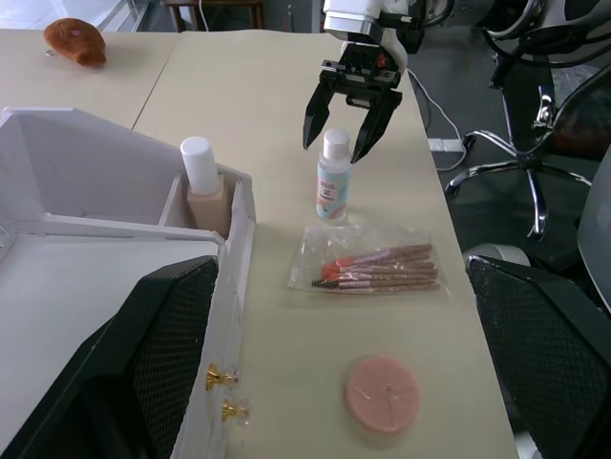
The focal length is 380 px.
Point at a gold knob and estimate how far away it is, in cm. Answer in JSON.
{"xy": [215, 377], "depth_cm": 20.5}
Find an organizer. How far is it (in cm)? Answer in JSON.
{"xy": [71, 205], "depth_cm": 32.4}
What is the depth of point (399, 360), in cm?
30.2
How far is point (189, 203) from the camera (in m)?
0.311
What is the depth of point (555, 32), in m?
0.349
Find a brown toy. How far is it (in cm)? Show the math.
Position in the image: (74, 38)
Edge pixels: (49, 25), (104, 54)
Apparent size = √((104 − 49)² + (54 − 25)²) = 62 px
Physical size ≈ 8.9 cm
Distance from the camera = focal length × physical size / apparent size = 380 × 8.9 / 62 = 54.5 cm
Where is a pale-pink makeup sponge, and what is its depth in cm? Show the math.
Position in the image: (383, 392)
Edge pixels: (377, 432), (388, 357)
Apparent size = √((388 − 377)² + (432 − 357)²) = 76 px
Physical size ≈ 5.5 cm
Distance from the camera = focal length × physical size / apparent size = 380 × 5.5 / 76 = 27.5 cm
